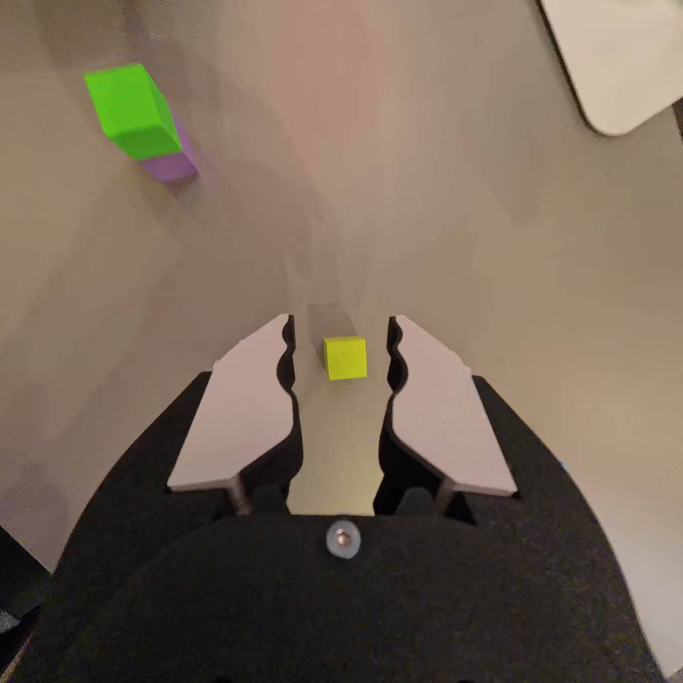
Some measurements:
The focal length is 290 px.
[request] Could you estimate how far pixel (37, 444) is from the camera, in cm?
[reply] Pixel (37, 444) sits about 19.0 cm away.
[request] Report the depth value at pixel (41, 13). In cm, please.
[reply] 16.1 cm from the camera.
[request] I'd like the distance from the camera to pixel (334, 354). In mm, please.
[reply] The depth is 185 mm.
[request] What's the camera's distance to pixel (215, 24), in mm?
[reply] About 173 mm.
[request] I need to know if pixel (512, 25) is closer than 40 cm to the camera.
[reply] Yep.
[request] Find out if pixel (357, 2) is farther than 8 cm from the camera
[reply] Yep.
